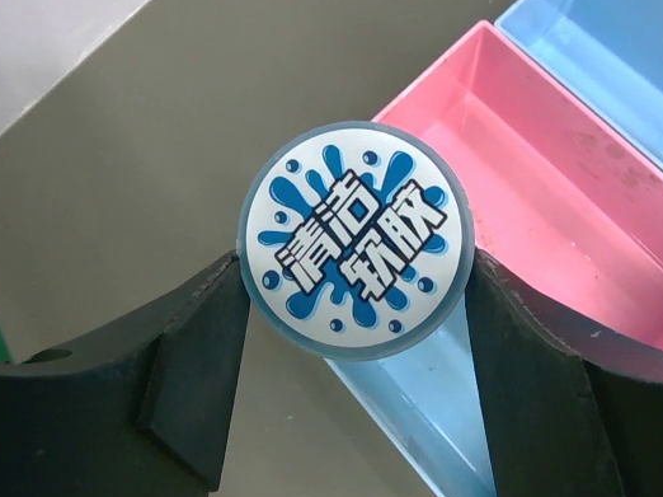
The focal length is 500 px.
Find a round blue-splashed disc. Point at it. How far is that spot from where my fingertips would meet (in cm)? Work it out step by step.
Where the fingertips would meet: at (356, 263), depth ≈ 14.9 cm
Round blue-splashed disc: at (379, 217), depth ≈ 12.9 cm
Ahead = object depth - fingertip depth = 12.9 - 14.9 = -2.0 cm
Right of the fingertips ≈ 0.6 cm
Down from the fingertips ≈ -1.4 cm
Straight-line distance = sqrt(ahead^2 + right^2 + down^2) = sqrt((-2.0)^2 + 0.6^2 + (-1.4)^2) = 2.5 cm
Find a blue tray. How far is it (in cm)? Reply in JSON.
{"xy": [647, 46], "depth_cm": 25.3}
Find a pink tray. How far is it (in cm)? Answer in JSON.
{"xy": [584, 220], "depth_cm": 25.9}
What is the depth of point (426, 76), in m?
0.23
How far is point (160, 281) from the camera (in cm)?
28.7
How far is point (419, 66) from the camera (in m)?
0.29
